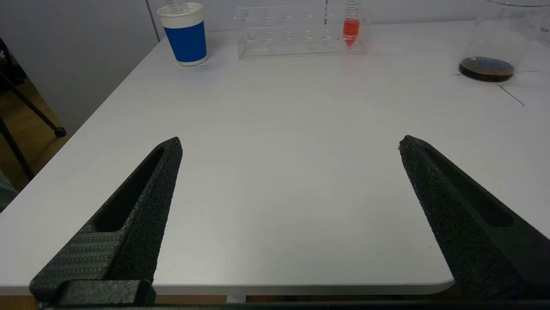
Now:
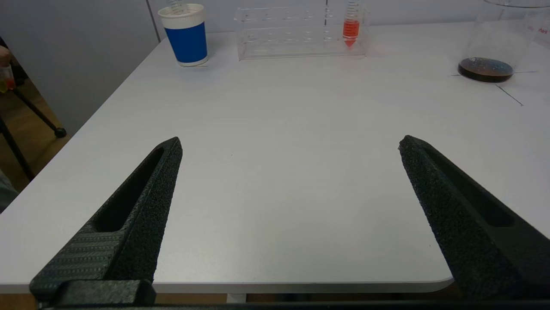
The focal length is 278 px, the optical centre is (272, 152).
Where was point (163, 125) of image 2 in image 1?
[162, 125]
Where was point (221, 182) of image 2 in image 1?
[221, 183]
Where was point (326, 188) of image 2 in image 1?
[326, 189]
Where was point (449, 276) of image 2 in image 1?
[450, 278]
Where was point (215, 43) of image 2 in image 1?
[214, 42]
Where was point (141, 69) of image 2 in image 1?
[140, 69]
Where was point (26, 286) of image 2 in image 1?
[27, 287]
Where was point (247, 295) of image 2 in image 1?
[247, 296]
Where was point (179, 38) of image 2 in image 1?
[178, 38]
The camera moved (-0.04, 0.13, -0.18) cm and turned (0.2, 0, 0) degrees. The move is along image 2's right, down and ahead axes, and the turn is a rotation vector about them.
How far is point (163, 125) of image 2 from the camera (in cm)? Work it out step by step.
In image 1: (162, 125)
Lens distortion: small
Without the rotation = (162, 125) rotated by (-0.2, 0, 0) degrees = (162, 126)
Parallax in x = 162 - 163 = -1 px, too small to triangulate
Depth ≈ 37.6 cm
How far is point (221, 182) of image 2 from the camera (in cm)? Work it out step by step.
In image 1: (221, 183)
Lens distortion: small
Without the rotation = (221, 183) rotated by (-0.2, 0, 0) degrees = (221, 184)
Parallax in y = 184 - 182 = 2 px, too small to triangulate
Depth ≈ 29.0 cm
